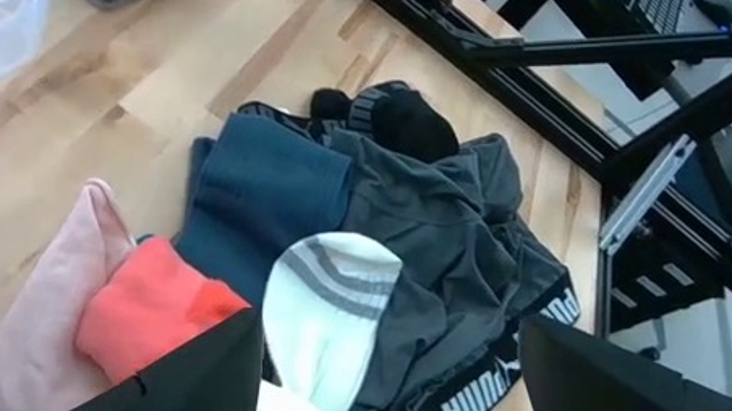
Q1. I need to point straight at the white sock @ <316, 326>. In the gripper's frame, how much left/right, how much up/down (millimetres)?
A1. 29 mm to the left, then 108 mm down

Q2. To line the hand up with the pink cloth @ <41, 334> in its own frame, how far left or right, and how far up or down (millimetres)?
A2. 163 mm to the left, then 77 mm down

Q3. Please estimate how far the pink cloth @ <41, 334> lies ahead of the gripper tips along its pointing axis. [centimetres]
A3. 13.3 cm

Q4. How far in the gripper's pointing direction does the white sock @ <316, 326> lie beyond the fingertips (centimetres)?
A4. 19.9 cm

